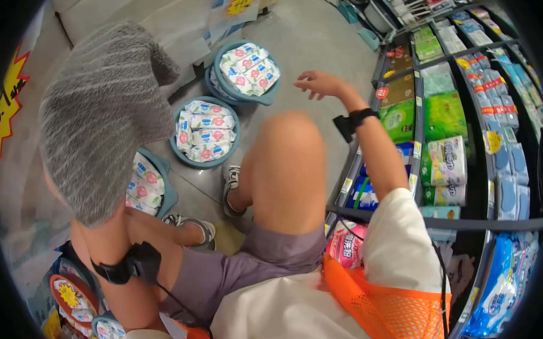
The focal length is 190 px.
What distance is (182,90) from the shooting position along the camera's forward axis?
0.667 metres

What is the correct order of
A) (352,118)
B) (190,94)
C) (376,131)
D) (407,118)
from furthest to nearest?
(407,118), (190,94), (352,118), (376,131)

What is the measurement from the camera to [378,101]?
1.127 meters

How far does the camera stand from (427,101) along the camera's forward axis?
2.505ft

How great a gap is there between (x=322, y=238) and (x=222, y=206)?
440mm

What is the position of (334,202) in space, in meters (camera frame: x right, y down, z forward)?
(0.326, 0.173, 0.906)

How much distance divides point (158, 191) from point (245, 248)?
30.9 centimetres

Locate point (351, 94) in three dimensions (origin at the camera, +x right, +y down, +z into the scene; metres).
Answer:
(0.181, -0.169, 0.364)

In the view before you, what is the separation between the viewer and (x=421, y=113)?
73.3 centimetres

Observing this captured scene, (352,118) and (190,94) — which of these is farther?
(190,94)

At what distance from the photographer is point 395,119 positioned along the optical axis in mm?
906

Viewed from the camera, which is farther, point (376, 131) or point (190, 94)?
point (190, 94)

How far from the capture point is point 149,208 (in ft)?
1.461

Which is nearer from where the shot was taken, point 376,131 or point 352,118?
point 376,131

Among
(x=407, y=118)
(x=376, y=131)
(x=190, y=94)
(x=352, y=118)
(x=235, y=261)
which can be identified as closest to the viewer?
(x=376, y=131)

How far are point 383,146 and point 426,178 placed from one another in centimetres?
50.9

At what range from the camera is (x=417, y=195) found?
57.6 centimetres

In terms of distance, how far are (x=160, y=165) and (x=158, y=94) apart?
38.8cm

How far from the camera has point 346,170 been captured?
95.5cm

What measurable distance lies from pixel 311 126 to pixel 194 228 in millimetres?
475

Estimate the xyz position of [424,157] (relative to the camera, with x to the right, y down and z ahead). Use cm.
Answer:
(67.6, -5.0, 60.4)

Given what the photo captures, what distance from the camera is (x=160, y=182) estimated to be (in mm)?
473

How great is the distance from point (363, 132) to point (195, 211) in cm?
63.4
